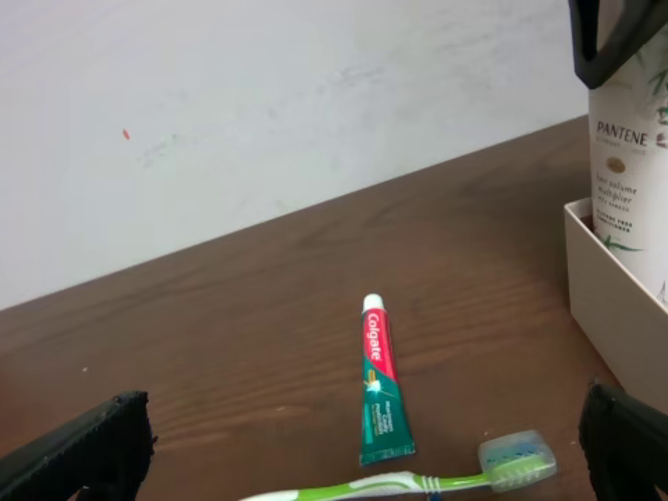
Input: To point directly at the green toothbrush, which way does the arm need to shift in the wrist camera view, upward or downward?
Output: Camera frame says down.
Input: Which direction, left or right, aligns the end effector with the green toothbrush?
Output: Going by the photo, right.
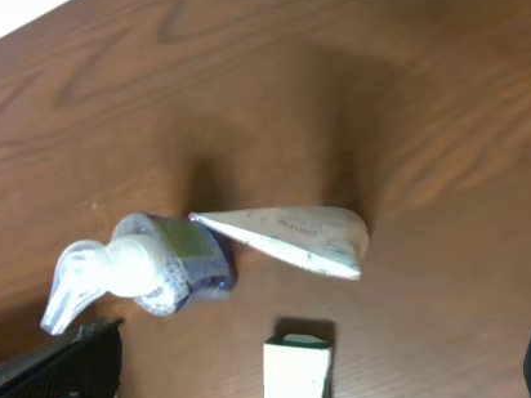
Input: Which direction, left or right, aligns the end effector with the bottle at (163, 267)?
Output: Going by the photo, left.
